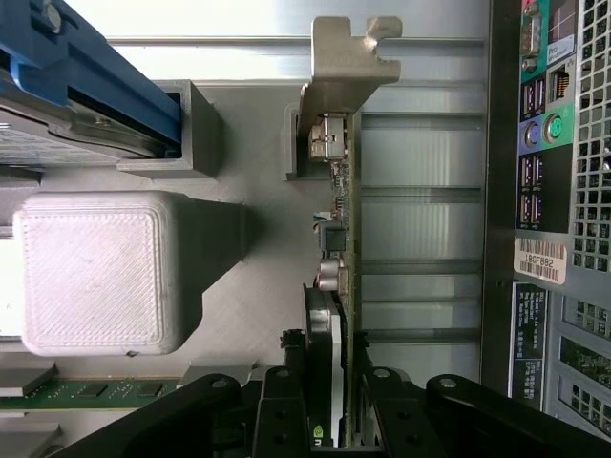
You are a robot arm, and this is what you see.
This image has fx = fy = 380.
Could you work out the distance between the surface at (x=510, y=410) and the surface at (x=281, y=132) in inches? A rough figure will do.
6

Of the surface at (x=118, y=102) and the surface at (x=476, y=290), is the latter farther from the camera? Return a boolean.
true

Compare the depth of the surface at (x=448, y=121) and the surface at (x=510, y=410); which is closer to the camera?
surface at (x=510, y=410)

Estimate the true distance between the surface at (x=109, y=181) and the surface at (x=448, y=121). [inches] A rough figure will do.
7

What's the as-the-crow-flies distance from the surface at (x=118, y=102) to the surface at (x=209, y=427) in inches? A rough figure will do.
4

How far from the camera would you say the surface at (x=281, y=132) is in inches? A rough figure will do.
8

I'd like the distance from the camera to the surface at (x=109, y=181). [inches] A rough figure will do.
8

